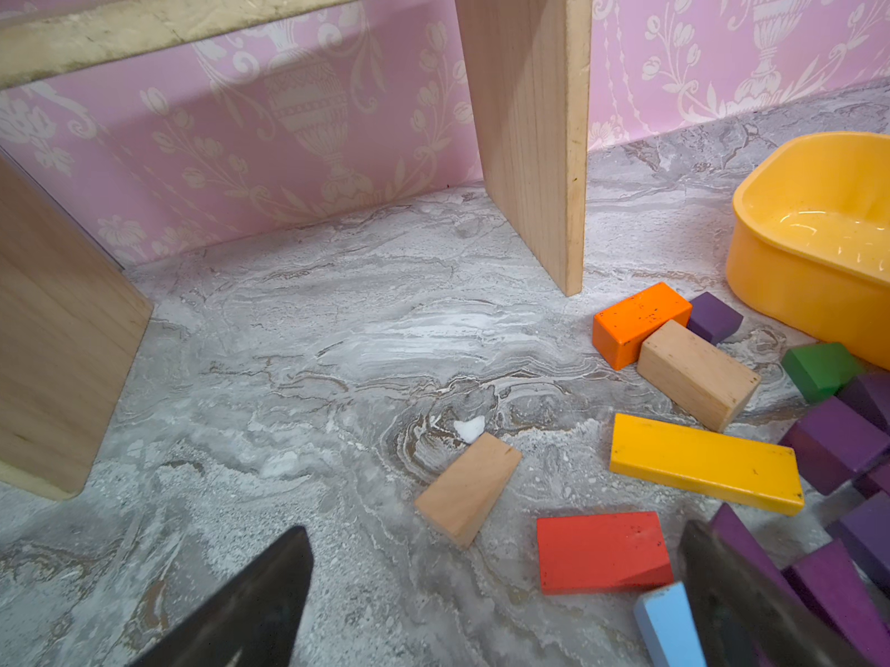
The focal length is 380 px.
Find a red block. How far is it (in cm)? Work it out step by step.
Pixel: (598, 552)
Endpoints: (539, 557), (666, 549)
Size in the image = sqrt((666 - 539)**2 + (557 - 549)**2) = 127 px
Actual size ~ 6.0 cm
Distance from the camera = focal length * actual size / size in the image = 380 * 6.0 / 127 = 18.0 cm
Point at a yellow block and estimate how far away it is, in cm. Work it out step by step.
Pixel: (728, 468)
Endpoints: (702, 493), (716, 433)
Size in the image = sqrt((716 - 702)**2 + (493 - 433)**2) = 62 px
Actual size ~ 3.2 cm
Distance from the camera = focal length * actual size / size in the image = 380 * 3.2 / 62 = 19.6 cm
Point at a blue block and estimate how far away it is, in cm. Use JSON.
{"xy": [662, 607], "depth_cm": 15.0}
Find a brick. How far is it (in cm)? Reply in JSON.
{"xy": [836, 441], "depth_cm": 18.3}
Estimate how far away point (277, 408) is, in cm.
28.1
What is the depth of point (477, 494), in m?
0.20
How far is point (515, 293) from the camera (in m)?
0.33
